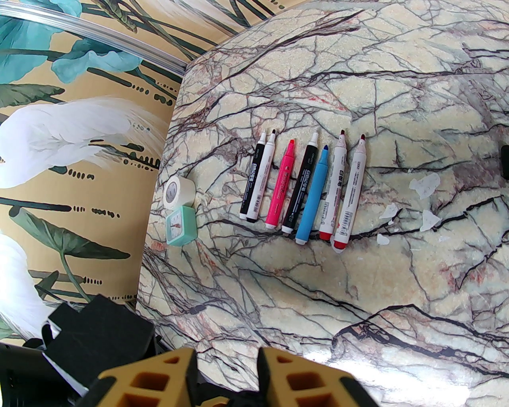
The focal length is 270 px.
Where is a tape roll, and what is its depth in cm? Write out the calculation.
Location: (179, 191)
Endpoints: (179, 176), (179, 206)
Apparent span = 206 - 176 = 30 px
Actual span ≈ 5.8 cm
Distance from the camera = focal length × actual span / apparent span = 270 × 5.8 / 30 = 52.2 cm
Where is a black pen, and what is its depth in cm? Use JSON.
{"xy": [310, 156], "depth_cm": 31.6}
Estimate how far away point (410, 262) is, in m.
0.210
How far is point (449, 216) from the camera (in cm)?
18.5
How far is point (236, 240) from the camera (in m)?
0.401
